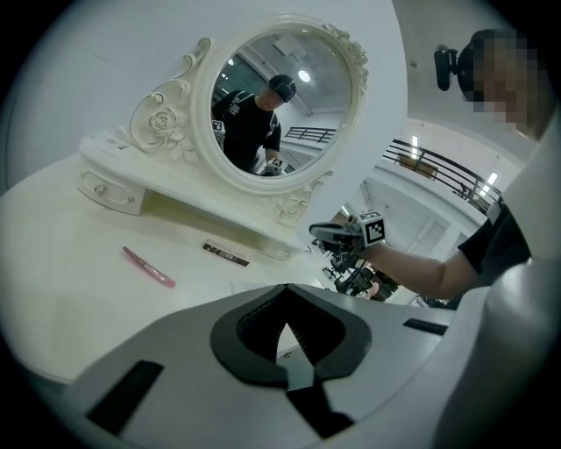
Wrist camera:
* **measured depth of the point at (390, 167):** 211.4 centimetres.
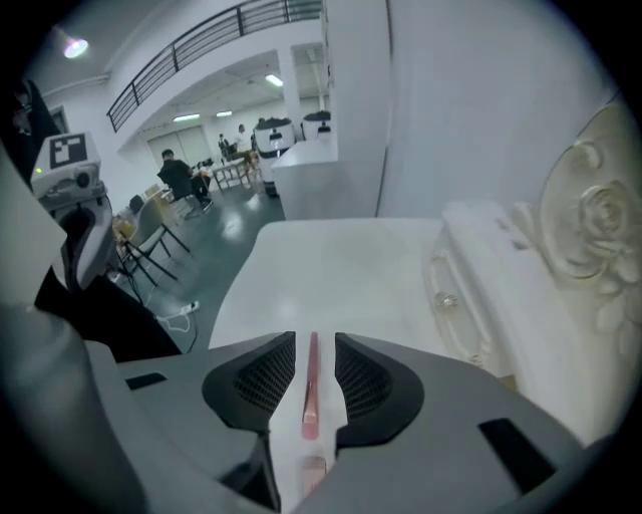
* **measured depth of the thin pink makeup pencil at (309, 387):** 12.6 centimetres.
